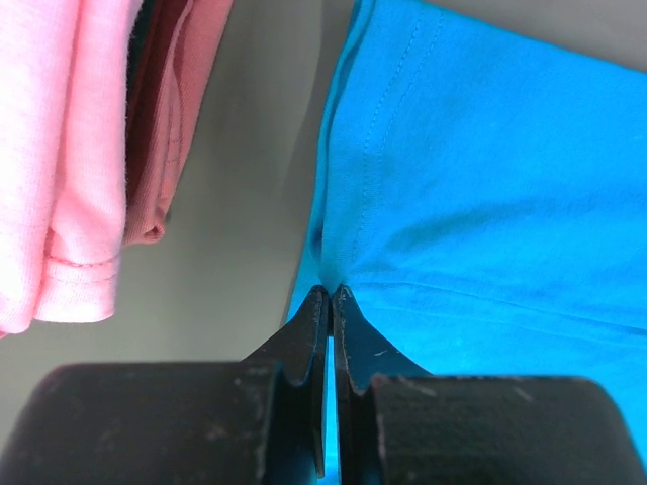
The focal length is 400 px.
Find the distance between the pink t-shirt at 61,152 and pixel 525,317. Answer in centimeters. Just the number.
18.1
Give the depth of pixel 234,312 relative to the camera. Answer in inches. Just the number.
6.7
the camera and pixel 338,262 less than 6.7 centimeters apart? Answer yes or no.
No
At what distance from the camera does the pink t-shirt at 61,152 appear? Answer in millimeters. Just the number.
84
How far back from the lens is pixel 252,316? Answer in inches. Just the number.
6.7
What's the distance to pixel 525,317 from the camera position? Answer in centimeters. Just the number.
17.7
